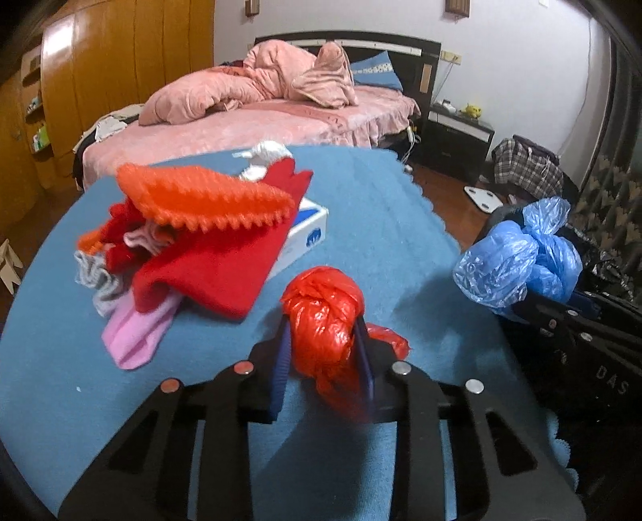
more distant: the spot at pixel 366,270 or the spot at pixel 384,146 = spot at pixel 384,146
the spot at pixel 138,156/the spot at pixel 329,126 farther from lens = spot at pixel 329,126
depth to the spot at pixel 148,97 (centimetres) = 185
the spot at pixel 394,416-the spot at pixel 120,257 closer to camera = spot at pixel 394,416
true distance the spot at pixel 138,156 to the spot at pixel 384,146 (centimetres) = 113
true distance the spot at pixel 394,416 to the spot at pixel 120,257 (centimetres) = 17
